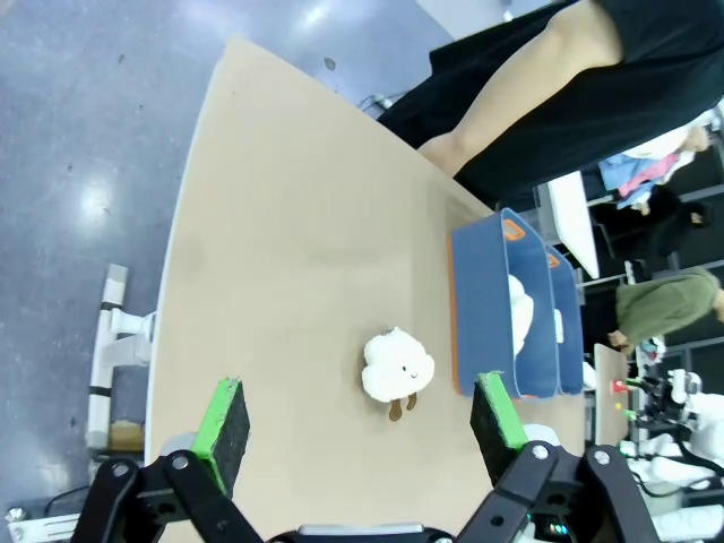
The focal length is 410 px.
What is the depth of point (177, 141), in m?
1.167
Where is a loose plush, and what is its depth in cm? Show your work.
Pixel: (397, 361)
Opposite edges: (382, 334), (407, 397)
Size in pixels = sqrt((407 - 382)^2 + (397 - 334)^2) = 68 px
Actual size: about 7.2 cm
Distance = focal length * actual size / size in pixels = 410 * 7.2 / 68 = 43.4 cm
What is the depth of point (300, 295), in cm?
38.3
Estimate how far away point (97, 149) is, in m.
0.972
